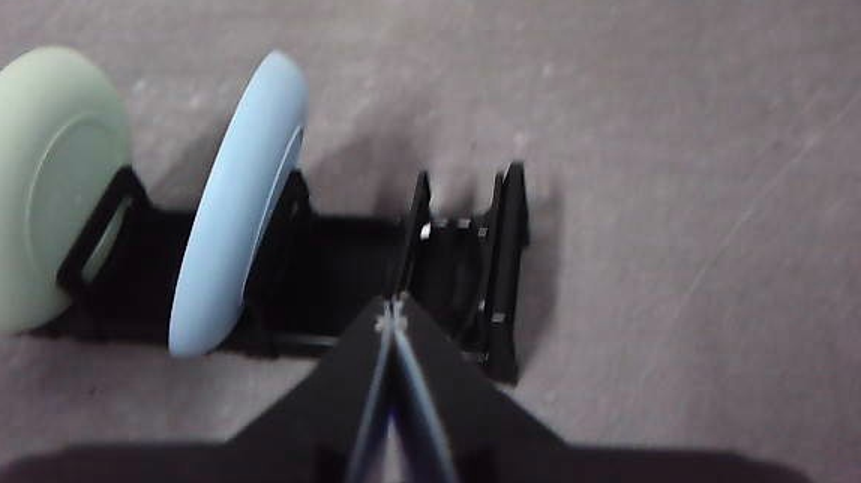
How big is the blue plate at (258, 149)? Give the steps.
Real size ≈ 18.5 cm
Edge pixels: (183, 356), (292, 61)
Size in pixels = √((292 − 183)² + (356 − 61)²) = 314 px
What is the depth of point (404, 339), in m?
0.11
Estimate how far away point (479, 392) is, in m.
0.09
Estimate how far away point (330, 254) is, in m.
0.51
